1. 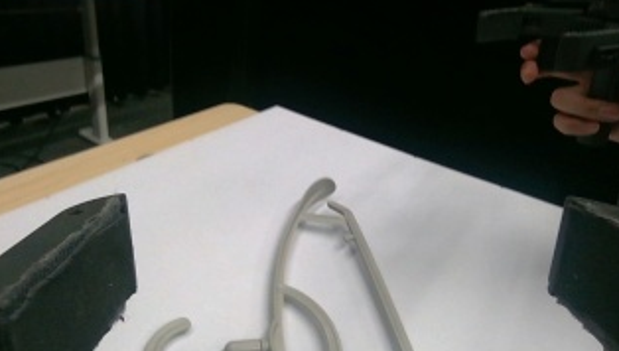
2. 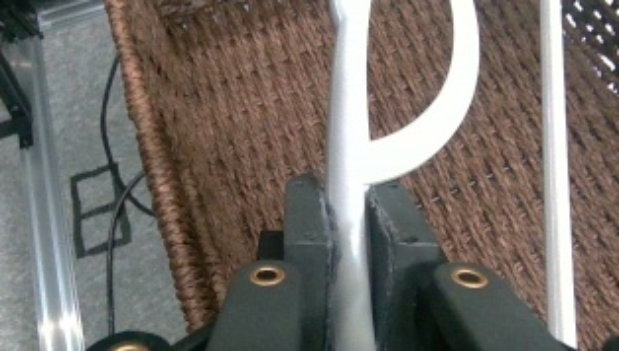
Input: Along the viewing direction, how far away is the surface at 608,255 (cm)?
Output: 24.0 centimetres.
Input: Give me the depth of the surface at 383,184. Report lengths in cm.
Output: 10.2 centimetres.
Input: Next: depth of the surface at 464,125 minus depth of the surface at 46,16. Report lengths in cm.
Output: -84.3 centimetres.
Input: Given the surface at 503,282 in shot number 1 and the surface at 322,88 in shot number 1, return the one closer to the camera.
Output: The surface at 503,282 in shot number 1.
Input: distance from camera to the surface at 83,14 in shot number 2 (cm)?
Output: 111.4 centimetres.
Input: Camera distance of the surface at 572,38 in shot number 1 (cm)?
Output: 28.8 centimetres.
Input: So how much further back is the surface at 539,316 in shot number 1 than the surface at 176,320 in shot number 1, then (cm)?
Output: 6.4 centimetres.
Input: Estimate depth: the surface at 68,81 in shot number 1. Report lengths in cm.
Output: 172.1 centimetres.
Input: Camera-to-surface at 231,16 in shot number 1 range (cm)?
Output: 144.1 centimetres.
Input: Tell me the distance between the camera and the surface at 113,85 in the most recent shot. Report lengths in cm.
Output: 102.6 centimetres.
